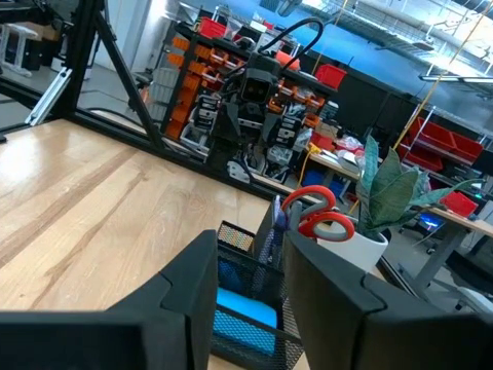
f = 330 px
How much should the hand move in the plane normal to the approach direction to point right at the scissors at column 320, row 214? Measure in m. right 0.096 m, then down 0.089 m
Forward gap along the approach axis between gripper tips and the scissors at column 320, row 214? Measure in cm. 21.0 cm
